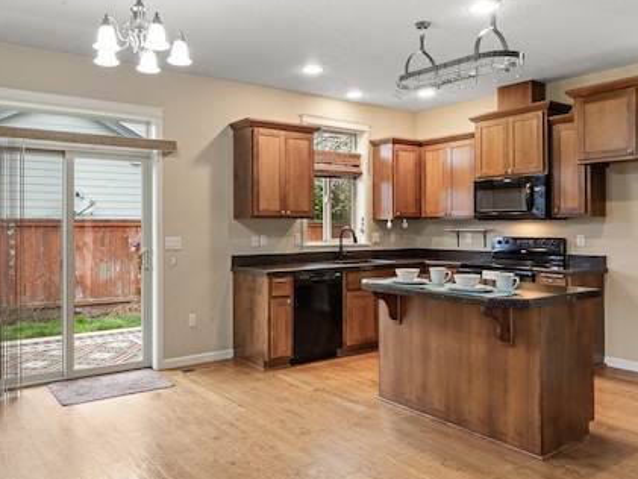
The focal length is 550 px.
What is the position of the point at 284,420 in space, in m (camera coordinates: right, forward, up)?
(-0.25, 3.73, -1.23)

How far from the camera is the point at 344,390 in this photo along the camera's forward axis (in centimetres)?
445

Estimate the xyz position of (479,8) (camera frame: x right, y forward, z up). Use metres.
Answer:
(1.07, 3.75, 1.56)

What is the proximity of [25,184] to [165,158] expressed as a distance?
1.28 m

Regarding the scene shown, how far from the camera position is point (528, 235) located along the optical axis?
6.03 metres

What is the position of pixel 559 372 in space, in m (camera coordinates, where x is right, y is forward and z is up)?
(1.38, 3.35, -0.76)

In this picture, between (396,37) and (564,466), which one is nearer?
(564,466)

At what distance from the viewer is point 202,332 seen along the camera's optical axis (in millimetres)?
5255

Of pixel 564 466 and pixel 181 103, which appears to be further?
pixel 181 103

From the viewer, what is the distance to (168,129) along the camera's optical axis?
4989 millimetres

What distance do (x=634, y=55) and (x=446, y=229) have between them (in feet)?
8.79

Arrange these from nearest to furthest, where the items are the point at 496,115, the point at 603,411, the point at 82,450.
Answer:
the point at 82,450 < the point at 603,411 < the point at 496,115

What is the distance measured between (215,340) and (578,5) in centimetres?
407

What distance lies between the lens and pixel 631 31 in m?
4.34

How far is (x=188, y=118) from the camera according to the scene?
16.8 feet

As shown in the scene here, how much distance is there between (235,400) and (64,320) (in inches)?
65.1

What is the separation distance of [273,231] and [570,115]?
3.03 metres

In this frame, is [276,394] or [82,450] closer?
[82,450]

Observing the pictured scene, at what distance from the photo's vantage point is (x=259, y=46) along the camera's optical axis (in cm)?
438

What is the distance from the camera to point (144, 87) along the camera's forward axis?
484 cm

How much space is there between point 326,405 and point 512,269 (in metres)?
2.61

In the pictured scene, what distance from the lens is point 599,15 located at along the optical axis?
4001mm

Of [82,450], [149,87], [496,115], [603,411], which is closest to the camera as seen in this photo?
[82,450]
